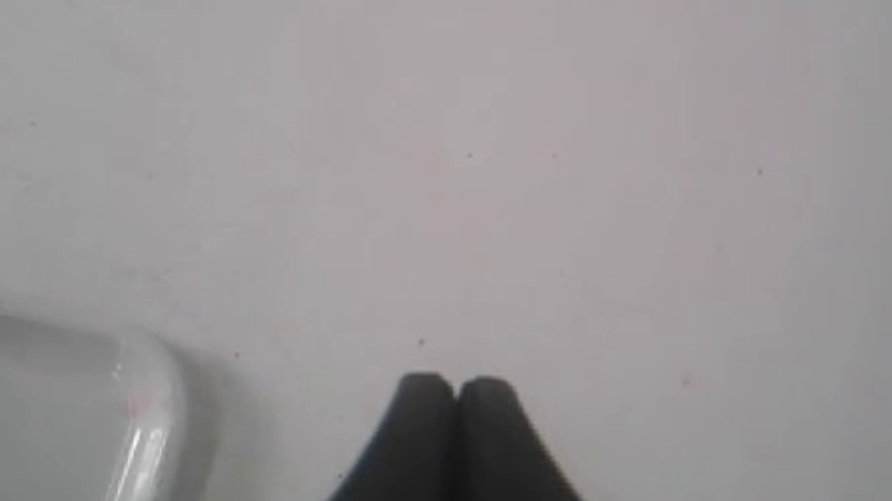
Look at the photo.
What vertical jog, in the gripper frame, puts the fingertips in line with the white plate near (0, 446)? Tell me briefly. You'd move 4 inches down.
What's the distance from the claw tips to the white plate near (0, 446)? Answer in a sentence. Right now, the white plate is 9 inches from the gripper tips.
